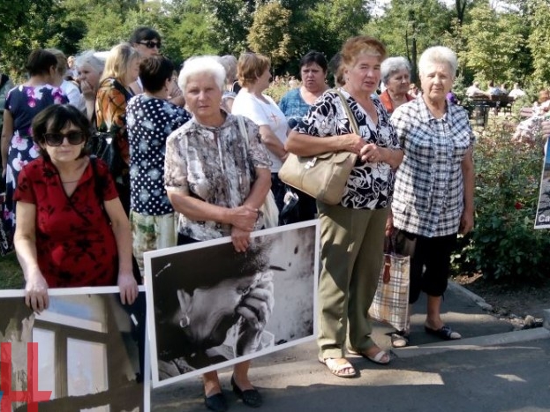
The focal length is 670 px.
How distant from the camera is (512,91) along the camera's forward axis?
2953cm

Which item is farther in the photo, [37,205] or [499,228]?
[499,228]

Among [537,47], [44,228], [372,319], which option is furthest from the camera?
[537,47]

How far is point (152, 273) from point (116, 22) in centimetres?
6359

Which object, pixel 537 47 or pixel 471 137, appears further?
pixel 537 47

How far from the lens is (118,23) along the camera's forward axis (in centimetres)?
6328

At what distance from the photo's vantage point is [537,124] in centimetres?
702

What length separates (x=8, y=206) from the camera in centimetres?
550

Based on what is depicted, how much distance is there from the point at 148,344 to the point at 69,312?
40 cm

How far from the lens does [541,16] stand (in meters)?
30.2

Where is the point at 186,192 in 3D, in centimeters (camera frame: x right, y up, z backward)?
(-44, 7, -339)

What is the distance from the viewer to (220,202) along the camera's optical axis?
3.43 metres

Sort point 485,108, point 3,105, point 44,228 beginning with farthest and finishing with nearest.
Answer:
1. point 485,108
2. point 3,105
3. point 44,228

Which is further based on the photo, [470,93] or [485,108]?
[470,93]

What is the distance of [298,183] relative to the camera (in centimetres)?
381

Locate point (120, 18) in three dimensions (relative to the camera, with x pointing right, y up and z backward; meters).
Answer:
(-15.39, 18.72, -68.56)

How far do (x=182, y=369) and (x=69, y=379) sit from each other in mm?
558

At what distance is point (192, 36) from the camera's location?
5536cm

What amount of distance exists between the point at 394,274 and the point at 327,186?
1033 millimetres

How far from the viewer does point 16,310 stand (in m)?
2.87

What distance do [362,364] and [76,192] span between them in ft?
6.75

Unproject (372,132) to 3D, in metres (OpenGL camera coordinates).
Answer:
(0.55, 0.42, -3.79)

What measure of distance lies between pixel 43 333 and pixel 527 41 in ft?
116
